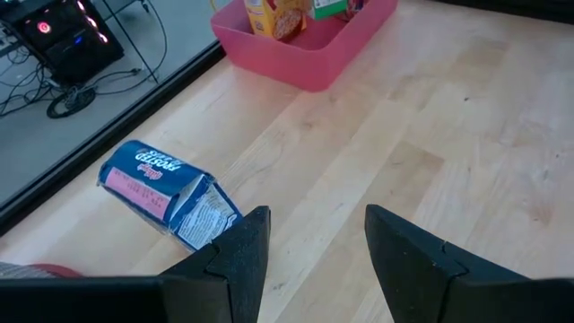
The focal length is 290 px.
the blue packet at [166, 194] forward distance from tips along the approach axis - 0.055 metres.
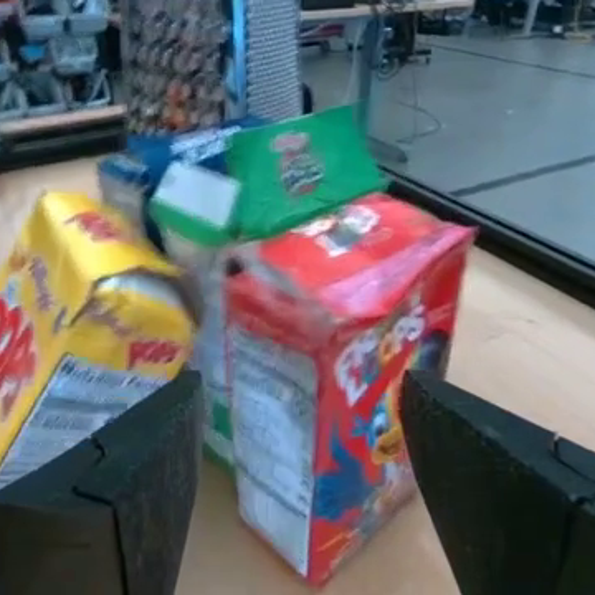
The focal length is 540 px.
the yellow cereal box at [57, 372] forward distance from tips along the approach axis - 0.033 metres.
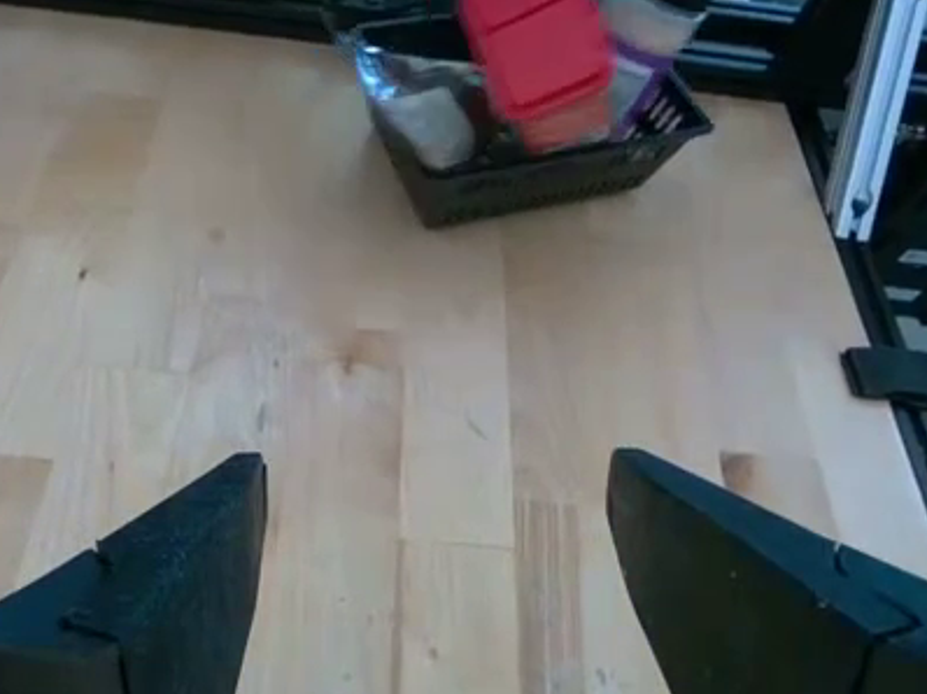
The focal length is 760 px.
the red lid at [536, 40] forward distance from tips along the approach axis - 0.223 metres.
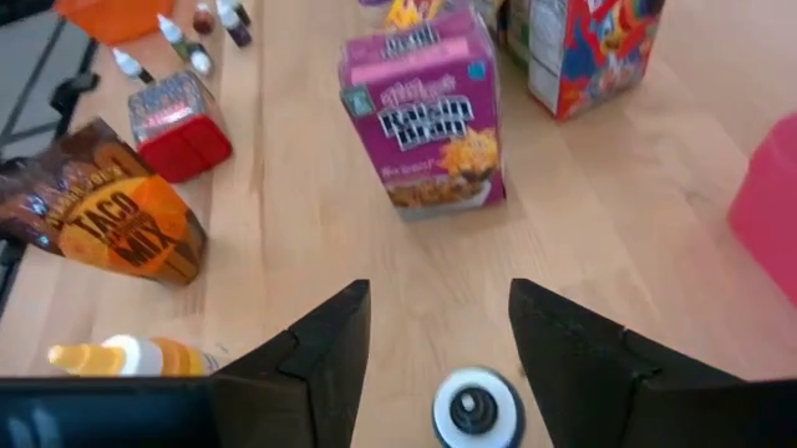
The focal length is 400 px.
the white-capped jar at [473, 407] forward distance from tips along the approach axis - 0.070 metres.
